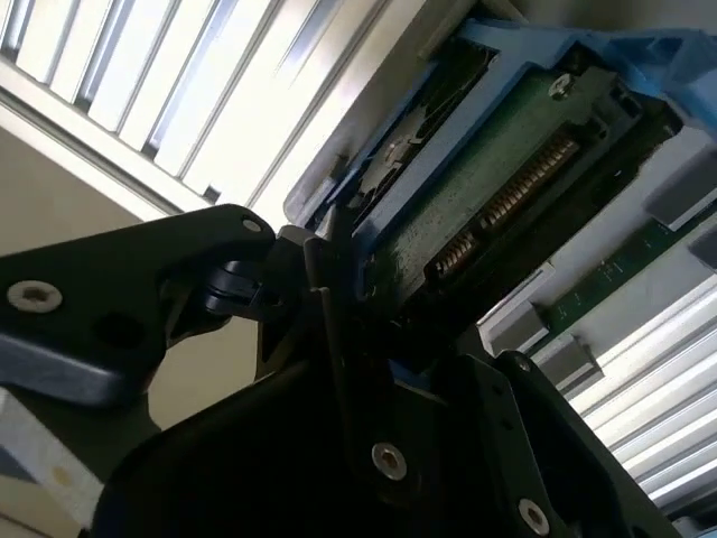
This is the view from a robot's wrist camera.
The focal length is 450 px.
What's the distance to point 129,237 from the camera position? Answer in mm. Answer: I'd estimate 89 mm.
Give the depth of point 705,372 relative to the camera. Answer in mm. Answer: 270 mm, roughly.
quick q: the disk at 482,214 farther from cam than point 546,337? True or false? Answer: False
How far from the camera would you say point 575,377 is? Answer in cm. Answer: 25.2 cm.
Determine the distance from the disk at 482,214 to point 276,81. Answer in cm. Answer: They're about 16.4 cm apart.
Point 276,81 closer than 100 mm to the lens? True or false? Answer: False
